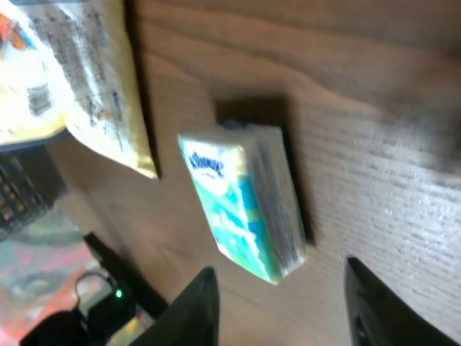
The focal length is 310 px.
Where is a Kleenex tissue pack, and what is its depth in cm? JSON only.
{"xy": [234, 158], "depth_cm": 12.1}
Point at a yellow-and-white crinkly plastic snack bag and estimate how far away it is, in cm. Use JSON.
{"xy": [64, 73], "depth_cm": 15.6}
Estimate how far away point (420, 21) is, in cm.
8.4
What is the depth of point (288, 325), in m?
0.230
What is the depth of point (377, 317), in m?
0.063
